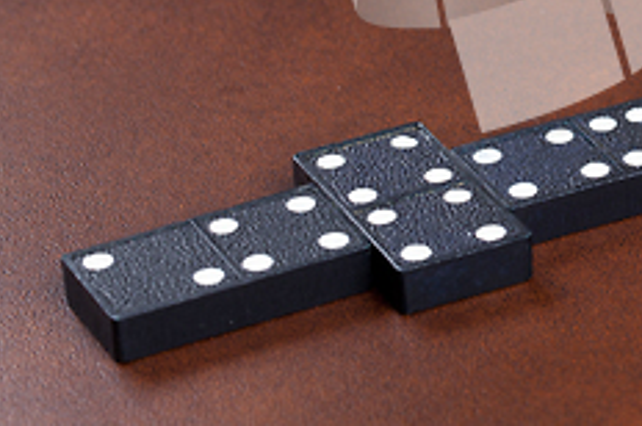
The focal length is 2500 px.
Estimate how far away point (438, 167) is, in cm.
34.6
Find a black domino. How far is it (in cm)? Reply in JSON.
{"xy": [217, 272], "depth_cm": 32.5}
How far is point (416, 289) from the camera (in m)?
0.328
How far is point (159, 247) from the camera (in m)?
0.329
